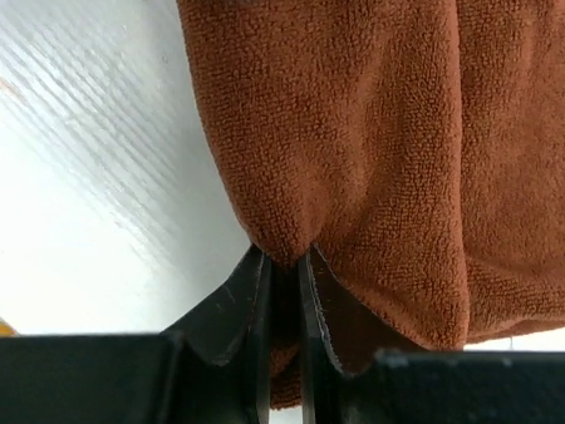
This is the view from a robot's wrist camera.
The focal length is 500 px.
Q: whats closer to the camera the surface at (463, 271) or the surface at (255, 151)
A: The surface at (255, 151).
Q: How far apart, point to point, are the surface at (176, 68) and the surface at (259, 174)?
A: 5.3 cm.
Q: Judge whether the surface at (176, 68) lies more than 20 cm away from the camera.
A: Nope.
